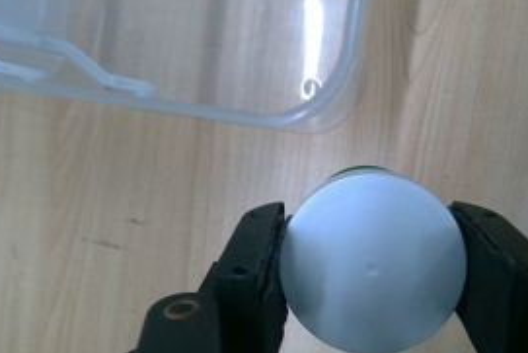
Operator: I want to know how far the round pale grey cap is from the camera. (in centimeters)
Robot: 8.8
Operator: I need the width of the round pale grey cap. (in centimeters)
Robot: 3.9
